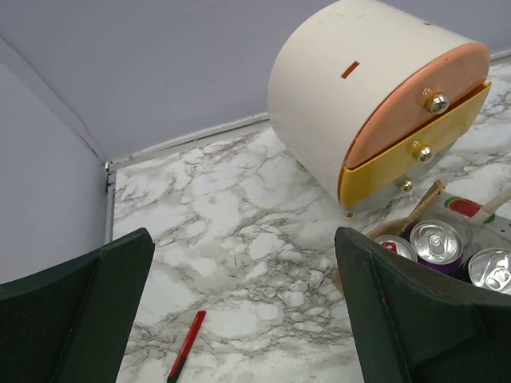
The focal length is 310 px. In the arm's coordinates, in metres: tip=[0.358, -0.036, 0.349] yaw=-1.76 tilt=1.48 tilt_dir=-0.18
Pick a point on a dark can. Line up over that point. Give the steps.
Dark can: at (435, 241)
Where the gripper would land: (293, 347)
Offset right in the picture ≈ 0.173 m
Offset up in the picture ≈ 0.084 m
Picture right, in the arm's axes = (cos(yaw), sin(yaw)) = (cos(-1.76), sin(-1.76)) = (-0.188, -0.982)
Picture up, in the arm's axes = (-sin(yaw), cos(yaw)) = (0.982, -0.188)
Move = offset right × picture right + offset up × picture up = 0.173 × (-0.188, -0.982) + 0.084 × (0.982, -0.188) = (0.050, -0.186) m
Target = tip + move = (0.358, -0.036) + (0.050, -0.186) = (0.408, -0.222) m
Length of the move = √(0.050² + (-0.186)²) = 0.193 m
Lined up to begin with (within 0.02 m)? 0.193 ≥ 0.02, so no
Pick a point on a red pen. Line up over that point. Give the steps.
Red pen: at (180, 362)
Where the gripper would land: (293, 347)
Offset right in the picture ≈ -0.157 m
Offset up in the picture ≈ -0.015 m
Picture right, in the arm's axes = (cos(yaw), sin(yaw)) = (cos(-1.76), sin(-1.76)) = (-0.188, -0.982)
Picture up, in the arm's axes = (-sin(yaw), cos(yaw)) = (0.982, -0.188)
Move = offset right × picture right + offset up × picture up = -0.157 × (-0.188, -0.982) + (-0.015) × (0.982, -0.188) = (0.015, 0.157) m
Target = tip + move = (0.358, -0.036) + (0.015, 0.157) = (0.373, 0.121) m
Length of the move = √(0.015² + 0.157²) = 0.158 m
Lined up to begin with (within 0.02 m)? 0.158 ≥ 0.02, so no
